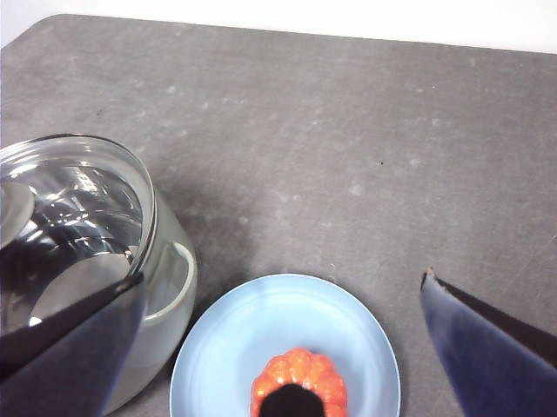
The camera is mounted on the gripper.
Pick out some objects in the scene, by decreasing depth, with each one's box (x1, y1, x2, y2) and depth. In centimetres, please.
light blue plate: [170, 275, 400, 417], 37.4 cm
orange pumpkin: [251, 348, 347, 417], 31.0 cm

